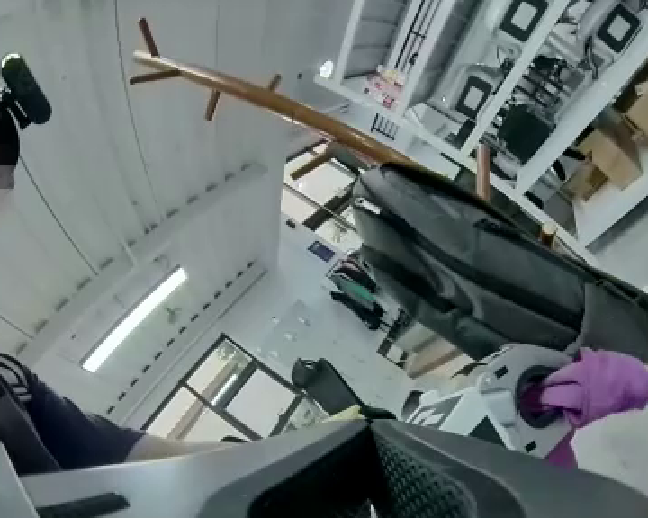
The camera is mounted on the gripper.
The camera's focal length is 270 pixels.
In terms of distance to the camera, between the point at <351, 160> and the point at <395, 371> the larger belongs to the point at <395, 371>.
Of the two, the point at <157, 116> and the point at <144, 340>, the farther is the point at <144, 340>.
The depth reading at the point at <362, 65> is 1.6m.
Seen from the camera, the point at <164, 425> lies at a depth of 3.1m.
